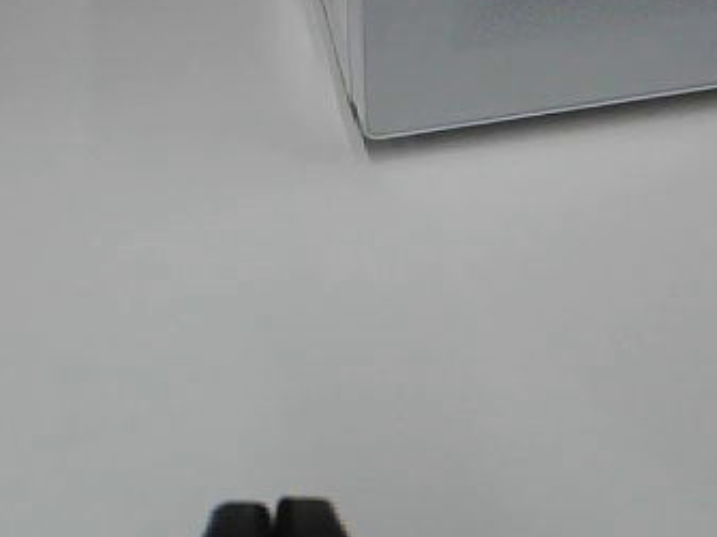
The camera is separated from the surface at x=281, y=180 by twenty-one inches.
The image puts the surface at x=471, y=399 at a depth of seventeen inches.
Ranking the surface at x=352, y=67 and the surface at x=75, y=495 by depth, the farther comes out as the surface at x=352, y=67.
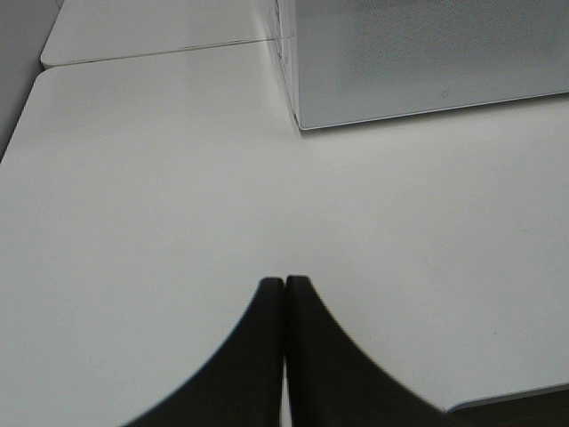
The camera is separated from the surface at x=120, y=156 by twenty-one inches.
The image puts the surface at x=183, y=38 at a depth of twenty-eight inches.
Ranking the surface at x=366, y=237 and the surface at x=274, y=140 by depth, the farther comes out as the surface at x=274, y=140.
